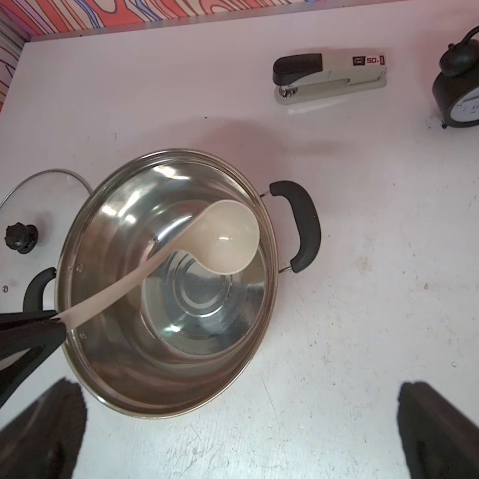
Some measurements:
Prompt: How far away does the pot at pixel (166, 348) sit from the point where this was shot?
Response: 43.3 centimetres.

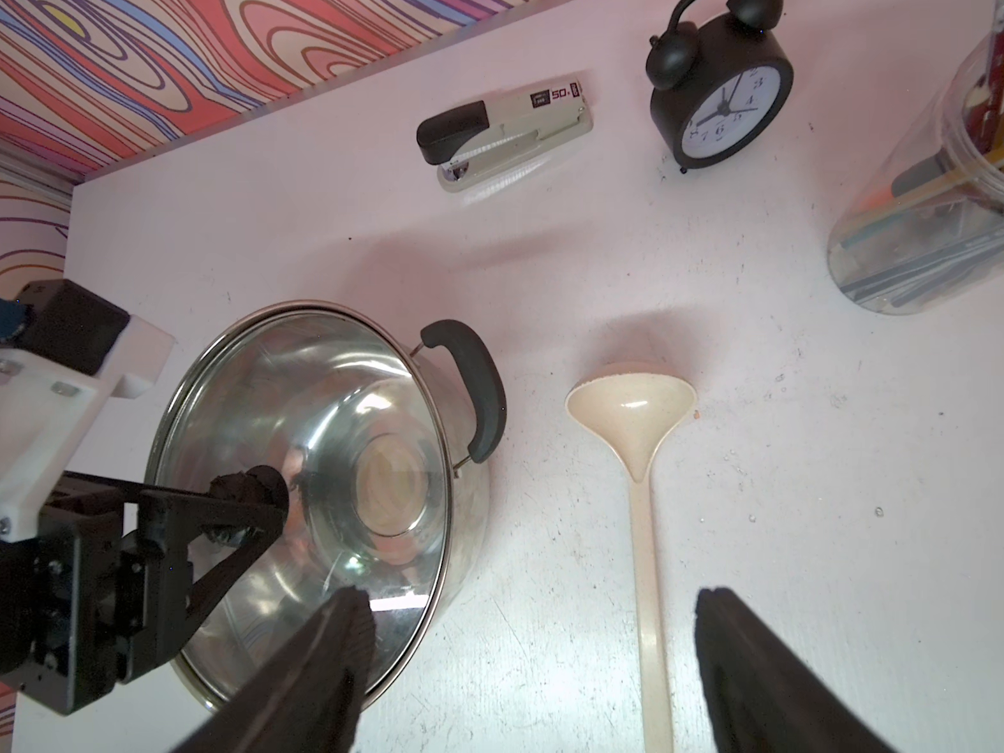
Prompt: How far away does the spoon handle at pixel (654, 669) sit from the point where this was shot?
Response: 31.1 centimetres.

